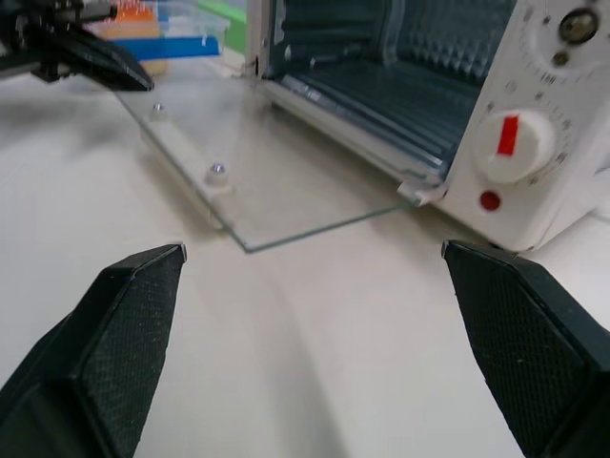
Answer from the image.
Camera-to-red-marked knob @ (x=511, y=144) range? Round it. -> Around 21 cm.
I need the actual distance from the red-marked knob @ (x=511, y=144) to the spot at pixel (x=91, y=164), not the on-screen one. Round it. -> My estimate is 30 cm.
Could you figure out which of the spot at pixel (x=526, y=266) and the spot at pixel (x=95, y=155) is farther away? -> It would be the spot at pixel (x=95, y=155).
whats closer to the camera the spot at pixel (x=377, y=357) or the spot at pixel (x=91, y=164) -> The spot at pixel (x=377, y=357), I think.
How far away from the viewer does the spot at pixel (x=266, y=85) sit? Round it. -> Around 38 cm.
